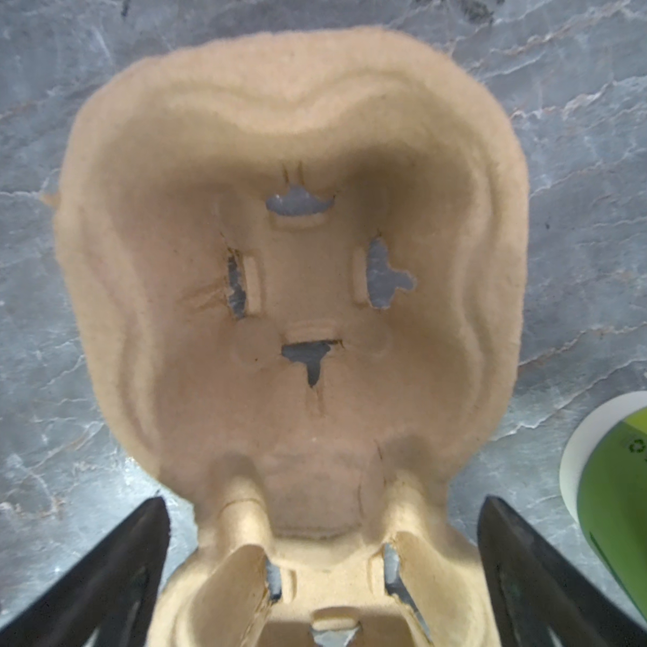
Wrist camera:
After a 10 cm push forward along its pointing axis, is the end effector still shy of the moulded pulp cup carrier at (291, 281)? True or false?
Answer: false
